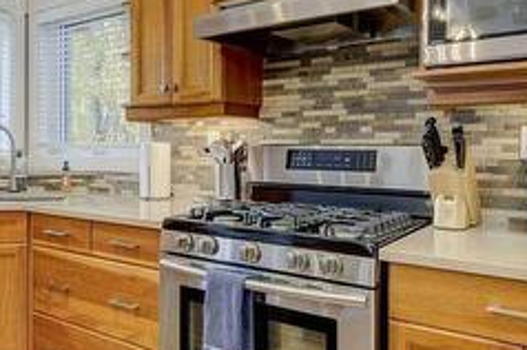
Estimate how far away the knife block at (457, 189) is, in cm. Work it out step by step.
Opposite edges: (452, 160), (452, 230)
Physical size ≈ 23.0 cm
Size in pixels = 230 − 160 = 70 px
Focal length ≈ 550 px
Distance = focal length × physical size / size in pixels = 550 × 23.0 / 70 = 180.7 cm
